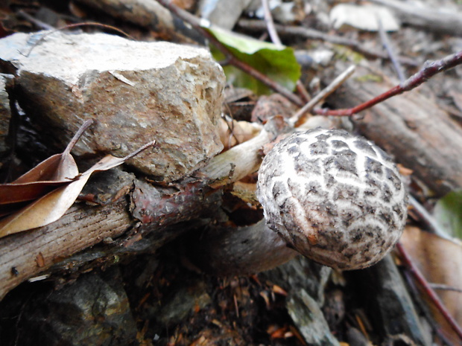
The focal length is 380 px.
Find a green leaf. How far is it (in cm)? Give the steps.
Pixel: (258, 60)
Edges: (204, 28), (298, 78)
Size in pixels = √((298 - 204)² + (78 - 28)²) = 106 px
Actual size ≈ 5.1 cm
Depth = focal length · actual size / size in pixels = 380 · 5.1 / 106 = 18.3 cm
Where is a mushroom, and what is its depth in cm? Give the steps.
Pixel: (315, 208)
Edges: (193, 259), (399, 173)
Size in pixels = √((399 - 193)² + (259 - 173)²) = 223 px
Actual size ≈ 6.4 cm
Depth = focal length · actual size / size in pixels = 380 · 6.4 / 223 = 10.9 cm
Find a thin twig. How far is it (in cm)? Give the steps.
Pixel: (323, 37)
Edges: (241, 19), (418, 62)
Size in pixels = √((418 - 241)² + (62 - 19)²) = 182 px
Actual size ≈ 11.4 cm
Depth = focal length · actual size / size in pixels = 380 · 11.4 / 182 = 23.8 cm
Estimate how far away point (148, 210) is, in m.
0.114
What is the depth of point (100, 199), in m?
0.105
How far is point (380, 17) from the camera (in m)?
0.267
